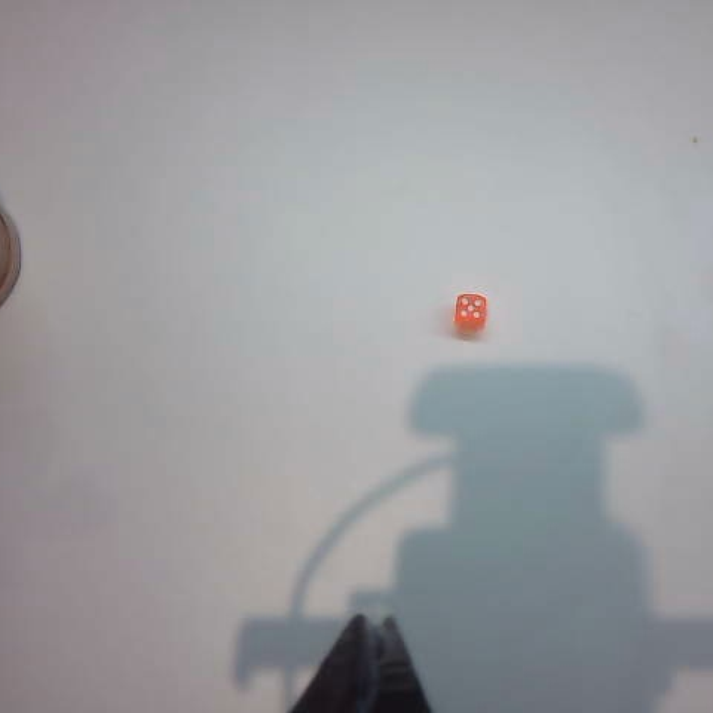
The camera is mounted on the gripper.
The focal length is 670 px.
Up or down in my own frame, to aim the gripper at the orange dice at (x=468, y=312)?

Move down.

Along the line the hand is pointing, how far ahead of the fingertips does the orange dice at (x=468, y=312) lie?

17.4 centimetres ahead.

